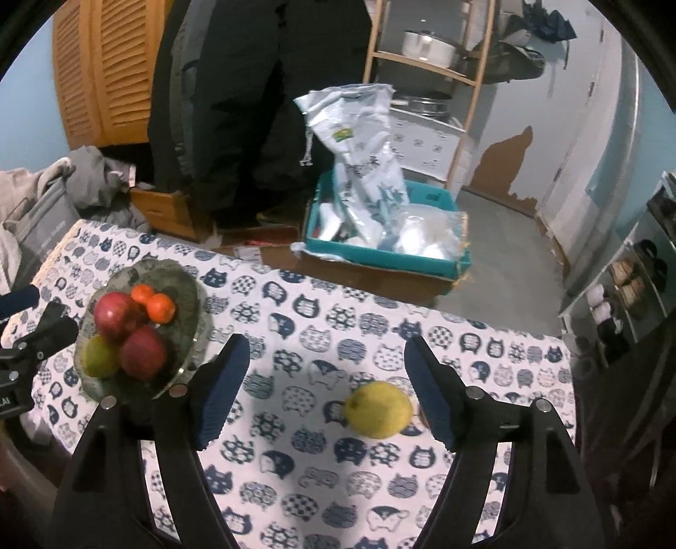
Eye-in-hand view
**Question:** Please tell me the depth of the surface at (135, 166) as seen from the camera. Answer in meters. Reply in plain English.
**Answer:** I'd say 0.782 m.

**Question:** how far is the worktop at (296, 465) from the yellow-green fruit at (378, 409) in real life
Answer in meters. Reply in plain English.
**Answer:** Roughly 0.118 m.

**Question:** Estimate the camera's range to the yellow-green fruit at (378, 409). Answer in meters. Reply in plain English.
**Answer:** Around 0.246 m.

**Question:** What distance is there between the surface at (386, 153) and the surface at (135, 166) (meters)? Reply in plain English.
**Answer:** My estimate is 0.957 m.

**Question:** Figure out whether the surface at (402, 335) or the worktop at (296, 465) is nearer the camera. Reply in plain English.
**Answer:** Pretty sure it's the worktop at (296, 465).

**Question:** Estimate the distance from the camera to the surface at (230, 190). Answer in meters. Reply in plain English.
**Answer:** About 0.573 m from the camera.

